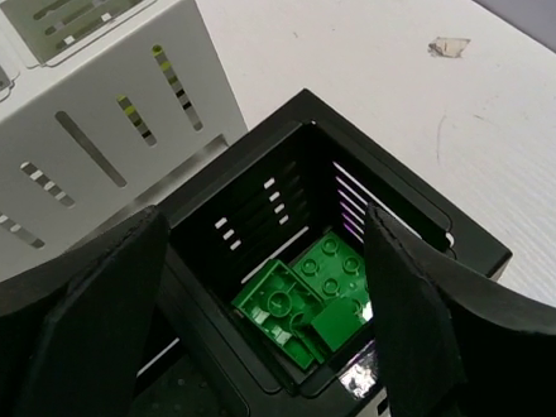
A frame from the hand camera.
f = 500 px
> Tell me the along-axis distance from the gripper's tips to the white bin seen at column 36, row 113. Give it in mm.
96
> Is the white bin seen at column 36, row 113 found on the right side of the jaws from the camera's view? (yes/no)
No
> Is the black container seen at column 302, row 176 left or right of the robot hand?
right
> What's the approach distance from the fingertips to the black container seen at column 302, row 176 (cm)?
6.0
